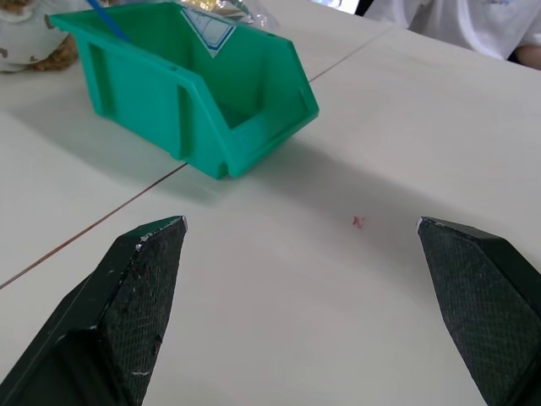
Question: Roughly how far is the spot at column 505, row 353 from the spot at column 116, row 150 in the actual scene? I need it in centimetres.
Answer: 27.0 cm

Question: Tell me if the spot at column 505, row 353 is nearer to the camera than 8.4 cm. Reply YES or NO.
Answer: YES

Question: From the camera, how far is the spot at column 116, row 150? I need it in centimetres.
Answer: 26.3 cm

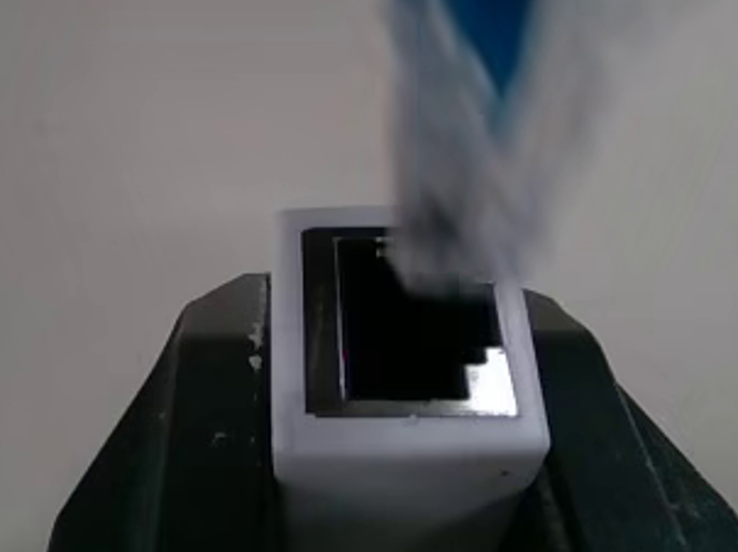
Question: Roughly how far is the spot at column 394, row 453 from the spot at column 211, row 296 in the actual scene? I need it in centimetres.
Answer: 2.3 cm

Question: Tell me if the spot at column 208, row 394 is nearer to the camera than 10 cm. Reply YES or NO.
Answer: YES

Question: From the camera, how far is the spot at column 480, row 438? I need it in centimetres.
Answer: 6.8 cm

